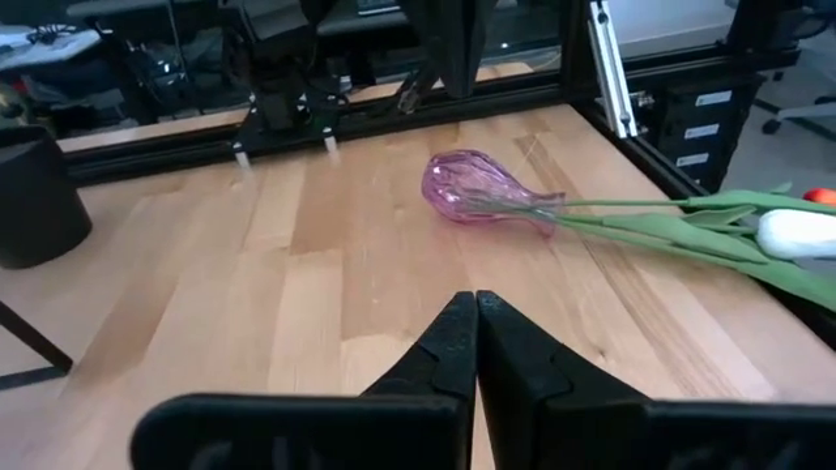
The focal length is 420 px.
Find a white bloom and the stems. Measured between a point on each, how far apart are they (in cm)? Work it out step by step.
White bloom: at (797, 233), depth ≈ 27.0 cm
Stems: at (679, 223), depth ≈ 30.0 cm
Offset in the image plane ≈ 5.8 cm
Depth offset = 30.0 − 27.0 = 3.0 cm
Distance = √(offset in the image plane² + depth offset²) = √(5.8² + 3.0²) = 6.5 cm
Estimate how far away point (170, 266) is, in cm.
37.0
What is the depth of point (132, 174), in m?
0.517
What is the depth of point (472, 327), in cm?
8.3
